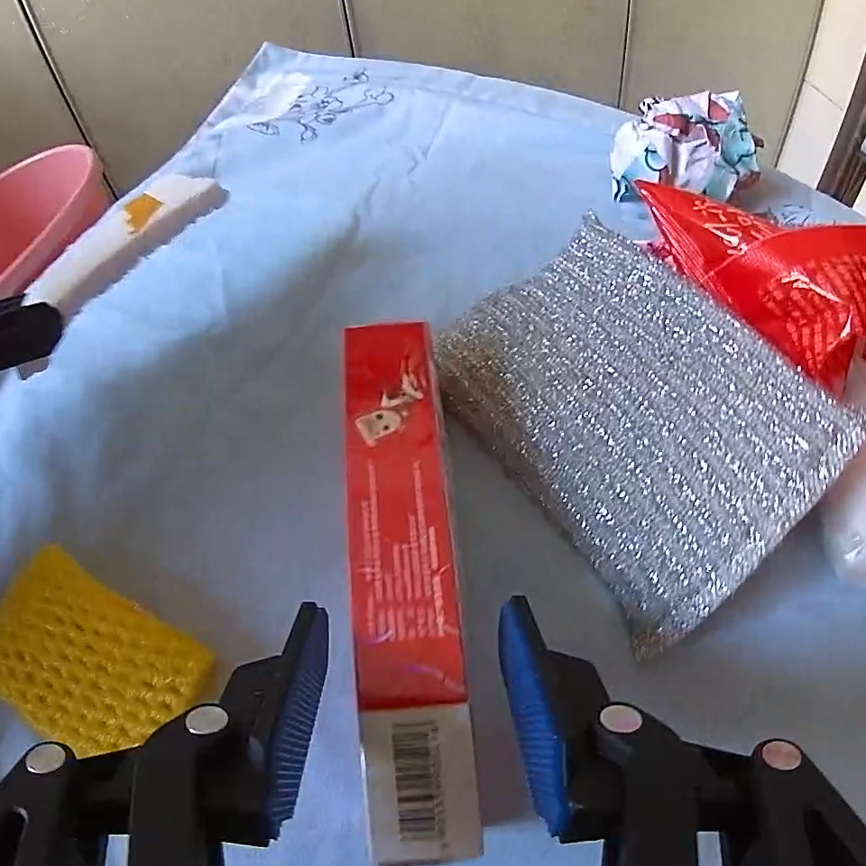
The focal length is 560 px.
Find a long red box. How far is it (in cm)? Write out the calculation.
Position in the image: (406, 546)
Edge pixels: (350, 599), (459, 589)
Size in pixels = √((459 - 350)² + (599 - 589)²) = 109 px
Physical size ≈ 2.3 cm
Distance from the camera = focal length · physical size / size in pixels = 560 · 2.3 / 109 = 11.8 cm
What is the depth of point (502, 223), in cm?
21.9
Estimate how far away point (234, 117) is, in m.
0.283
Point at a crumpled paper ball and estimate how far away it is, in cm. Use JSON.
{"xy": [686, 144], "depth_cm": 17.7}
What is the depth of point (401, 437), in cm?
13.3
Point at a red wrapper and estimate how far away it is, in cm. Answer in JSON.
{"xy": [798, 284], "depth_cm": 10.9}
